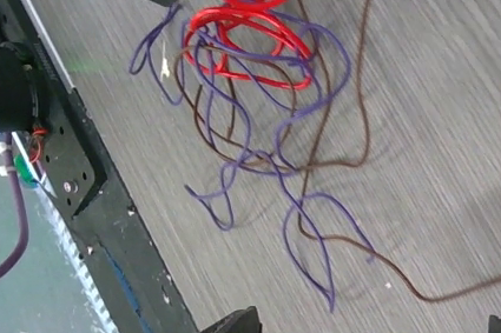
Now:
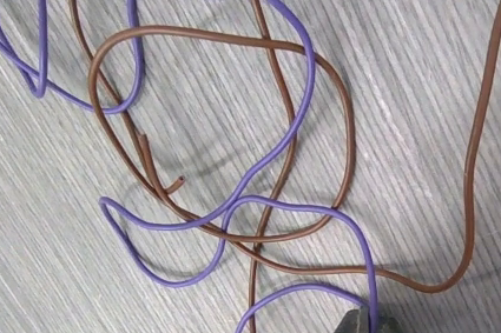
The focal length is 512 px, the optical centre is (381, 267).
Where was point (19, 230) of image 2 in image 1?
[184, 190]
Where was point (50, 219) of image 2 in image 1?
[201, 178]
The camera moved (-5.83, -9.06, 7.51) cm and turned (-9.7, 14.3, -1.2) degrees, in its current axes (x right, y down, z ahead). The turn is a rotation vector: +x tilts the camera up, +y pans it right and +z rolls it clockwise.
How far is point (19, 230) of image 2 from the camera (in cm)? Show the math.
In image 1: (184, 190)
Lens distortion: small
Without the rotation = (184, 190) rotated by (9.7, -14.3, 1.2) degrees = (7, 72)
Disparity in y = 72 − 230 = -158 px
Pixels from centre = 72 − 267 = -195 px
Depth = (focal length × move down − pixels from centre × move ahead) / disparity = (512 × (-9.06) − (-195) × 7.51) / (-158) = (-4638.72 − (-1464.45)) / (-158) = -3174.27 / (-158) = 20.1 cm
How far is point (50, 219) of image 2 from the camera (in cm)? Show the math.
In image 1: (201, 178)
Lens distortion: small
Without the rotation = (201, 178) rotated by (9.7, -14.3, 1.2) degrees = (29, 59)
Disparity in y = 59 − 219 = -160 px
Pixels from centre = 59 − 267 = -208 px
Depth = (focal length × move down − pixels from centre × move ahead) / disparity = (512 × (-9.06) − (-208) × 7.51) / (-160) = (-4638.72 − (-1562.08)) / (-160) = -3076.64 / (-160) = 19.2 cm
